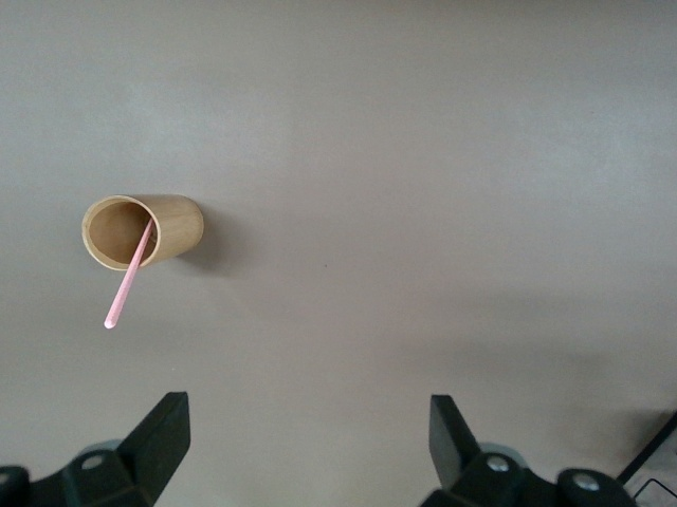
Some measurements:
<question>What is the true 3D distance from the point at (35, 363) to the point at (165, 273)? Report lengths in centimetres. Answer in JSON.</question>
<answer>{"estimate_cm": 24.1}</answer>
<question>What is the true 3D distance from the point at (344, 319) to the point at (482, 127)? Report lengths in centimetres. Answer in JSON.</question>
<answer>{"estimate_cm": 30.7}</answer>
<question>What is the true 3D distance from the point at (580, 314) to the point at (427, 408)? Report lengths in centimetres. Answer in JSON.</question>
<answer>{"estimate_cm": 24.3}</answer>
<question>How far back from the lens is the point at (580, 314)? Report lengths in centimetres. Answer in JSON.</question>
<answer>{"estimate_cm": 54.6}</answer>
